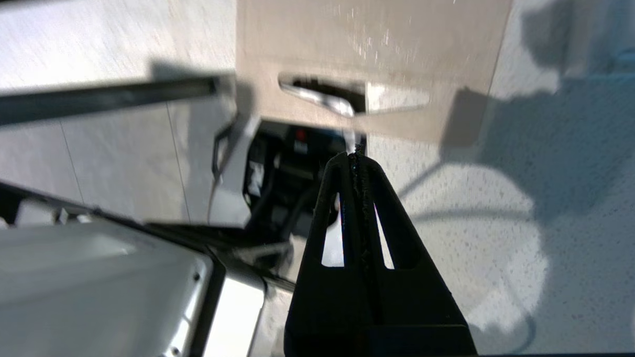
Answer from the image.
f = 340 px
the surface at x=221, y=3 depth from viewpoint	35.0 cm
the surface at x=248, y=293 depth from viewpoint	36.7 cm
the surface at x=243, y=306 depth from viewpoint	35.9 cm
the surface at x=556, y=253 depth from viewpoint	32.4 cm
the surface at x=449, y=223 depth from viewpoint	34.6 cm
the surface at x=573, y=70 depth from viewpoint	27.7 cm
